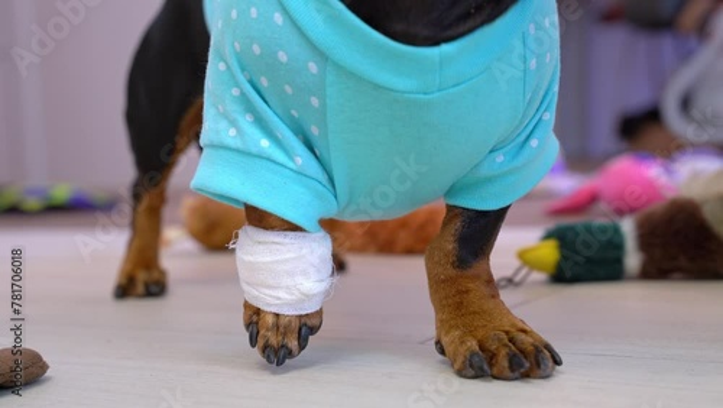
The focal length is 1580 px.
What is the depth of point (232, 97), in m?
0.67
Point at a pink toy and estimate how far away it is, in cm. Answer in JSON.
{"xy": [622, 187], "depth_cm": 131.9}
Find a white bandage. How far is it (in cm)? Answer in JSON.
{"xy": [284, 269], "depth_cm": 67.0}
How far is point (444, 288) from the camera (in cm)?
70.2
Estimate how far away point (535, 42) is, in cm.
66.9
